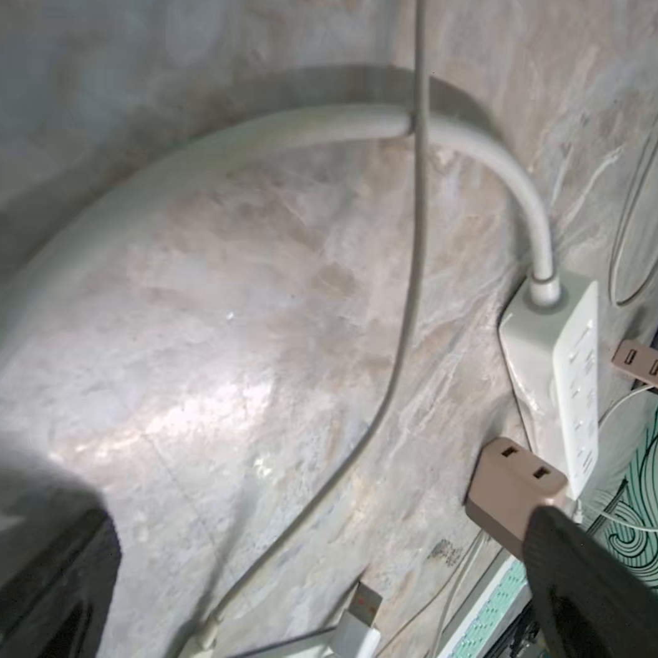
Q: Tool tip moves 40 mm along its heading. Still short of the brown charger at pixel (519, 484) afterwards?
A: yes
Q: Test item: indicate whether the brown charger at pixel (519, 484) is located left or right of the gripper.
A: right
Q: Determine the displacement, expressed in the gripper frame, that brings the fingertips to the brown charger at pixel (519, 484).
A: 105 mm to the right, 96 mm down, 90 mm forward
